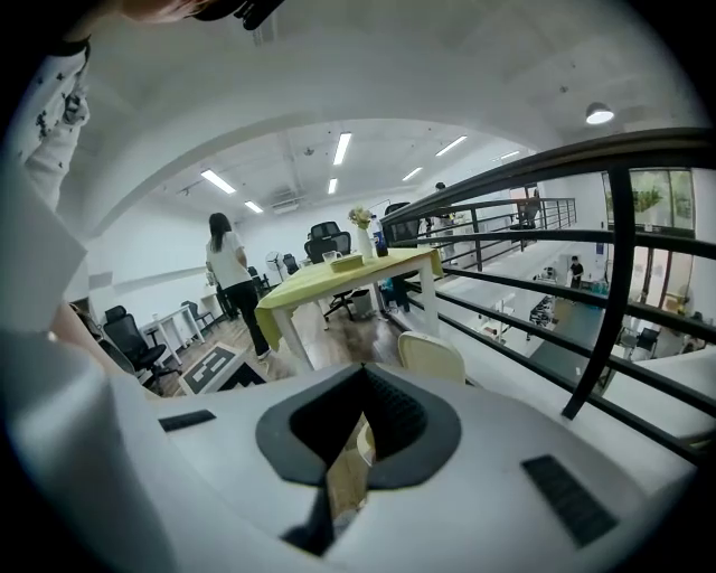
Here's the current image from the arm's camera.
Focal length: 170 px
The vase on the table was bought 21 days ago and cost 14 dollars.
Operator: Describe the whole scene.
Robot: A fisheye view shows a bright, white-walled office on an upper level, with black office chairs and a table under a yellow-green cloth. A person with long dark hair stands on the left, facing away. On the right, a dark railing overlooks a lower floor where more people can be seen.
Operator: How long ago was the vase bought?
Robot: The vase was bought 21 days ago.
Operator: Compute the depth of the spot at pixel [246, 346] in camera coordinates.
Robot: Roughly 197 cm
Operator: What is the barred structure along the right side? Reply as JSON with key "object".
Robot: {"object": "railing"}
Operator: The point at [432, 357] vs the spot at pixel [288, 199]: is the first one nearer the camera? (Y/N)
Robot: Y
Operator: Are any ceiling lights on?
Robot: Yes, several are lit.
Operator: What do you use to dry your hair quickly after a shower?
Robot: A hair dryer.
